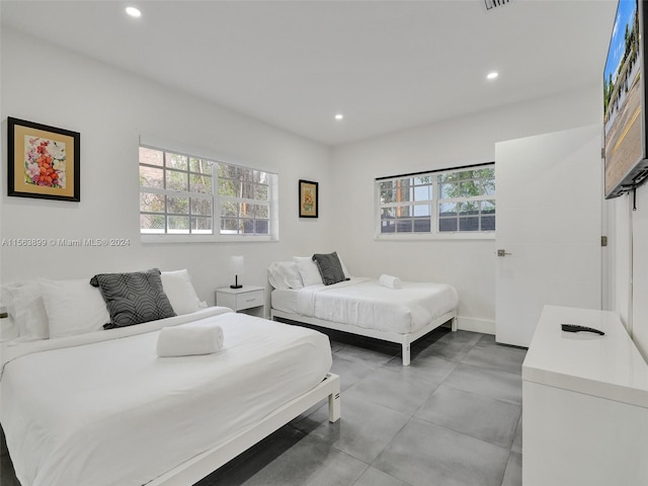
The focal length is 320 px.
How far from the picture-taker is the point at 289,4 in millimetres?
2121

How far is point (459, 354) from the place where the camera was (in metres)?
3.26

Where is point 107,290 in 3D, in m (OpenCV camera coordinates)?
(-1.56, 0.34, 2.33)

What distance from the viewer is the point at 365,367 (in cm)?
301

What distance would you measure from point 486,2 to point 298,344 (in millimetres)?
2482

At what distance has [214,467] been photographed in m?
1.38

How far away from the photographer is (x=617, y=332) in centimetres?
154

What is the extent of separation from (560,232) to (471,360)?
1.53m

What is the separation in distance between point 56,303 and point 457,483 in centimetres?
258

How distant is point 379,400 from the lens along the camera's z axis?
93.7 inches

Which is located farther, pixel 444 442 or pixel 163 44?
pixel 163 44

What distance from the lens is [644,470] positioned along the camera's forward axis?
3.12ft

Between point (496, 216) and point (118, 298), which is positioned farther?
point (496, 216)

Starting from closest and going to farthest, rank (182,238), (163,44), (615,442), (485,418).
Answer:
(615,442) < (485,418) < (163,44) < (182,238)

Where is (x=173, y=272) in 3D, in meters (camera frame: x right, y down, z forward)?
(-1.35, 0.27, 2.91)

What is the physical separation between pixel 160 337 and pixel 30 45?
246 centimetres

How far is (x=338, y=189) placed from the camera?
5.32 meters

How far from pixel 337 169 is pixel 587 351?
4450 millimetres

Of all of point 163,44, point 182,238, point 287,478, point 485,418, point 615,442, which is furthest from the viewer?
point 182,238

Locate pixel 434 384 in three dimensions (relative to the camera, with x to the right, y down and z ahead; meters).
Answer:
(0.90, 1.15, 2.63)

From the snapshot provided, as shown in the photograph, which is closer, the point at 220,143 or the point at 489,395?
the point at 489,395

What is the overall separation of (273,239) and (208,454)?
3.19m

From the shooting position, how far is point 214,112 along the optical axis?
144 inches
